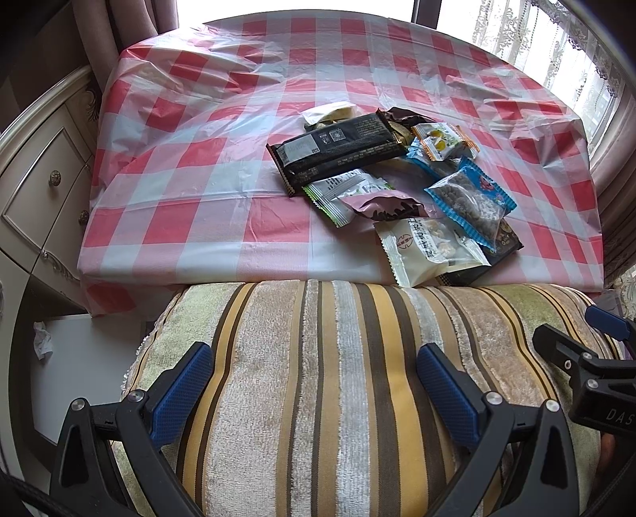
between the point at (304, 183) and the point at (163, 379) which is further from camera
The point at (304, 183).
What's the distance to the point at (142, 301) from the camera position? Round it.
0.22 m.
Estimate the distance between the camera and the point at (164, 377). Round it.
0.08 m.
need distance the point at (142, 301) to the point at (304, 183)
Round it.
0.21 m.
How far does the camera sit from the point at (254, 89)? Round it.
0.35 m.
